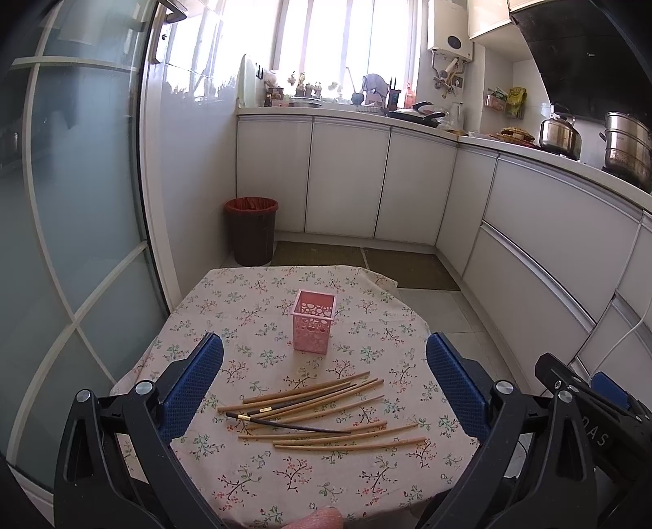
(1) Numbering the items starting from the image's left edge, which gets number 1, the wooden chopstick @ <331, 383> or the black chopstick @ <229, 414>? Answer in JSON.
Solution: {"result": "the black chopstick"}
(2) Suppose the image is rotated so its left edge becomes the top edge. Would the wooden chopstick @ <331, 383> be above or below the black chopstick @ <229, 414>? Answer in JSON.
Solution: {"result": "below"}
